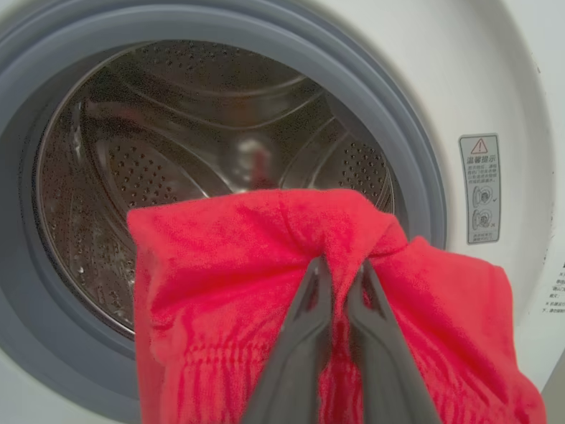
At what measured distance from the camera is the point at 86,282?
0.363 m

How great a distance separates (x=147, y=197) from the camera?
1.971 feet

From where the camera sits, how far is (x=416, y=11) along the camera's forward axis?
0.178 metres

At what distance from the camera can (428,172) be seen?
21.8 cm

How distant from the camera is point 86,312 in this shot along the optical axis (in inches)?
13.43

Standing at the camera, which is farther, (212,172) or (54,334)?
(212,172)

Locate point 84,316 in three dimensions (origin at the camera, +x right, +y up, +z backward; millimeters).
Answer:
(-173, -93, -337)

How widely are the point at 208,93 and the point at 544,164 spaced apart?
0.443m

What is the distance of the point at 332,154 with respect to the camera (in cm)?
56.3

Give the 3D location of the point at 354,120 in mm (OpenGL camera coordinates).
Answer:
(45, 58, -218)

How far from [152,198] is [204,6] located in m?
0.456

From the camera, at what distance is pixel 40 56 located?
0.626 ft

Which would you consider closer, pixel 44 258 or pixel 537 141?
pixel 537 141

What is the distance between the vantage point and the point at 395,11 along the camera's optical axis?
17.9 centimetres

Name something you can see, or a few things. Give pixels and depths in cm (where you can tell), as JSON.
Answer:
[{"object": "open drum", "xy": [166, 152], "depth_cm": 57.3}, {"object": "red cloth", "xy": [223, 289]}]

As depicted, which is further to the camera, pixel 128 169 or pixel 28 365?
pixel 128 169

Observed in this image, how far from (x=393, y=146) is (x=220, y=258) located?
14.8 cm

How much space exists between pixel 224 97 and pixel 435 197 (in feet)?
1.264
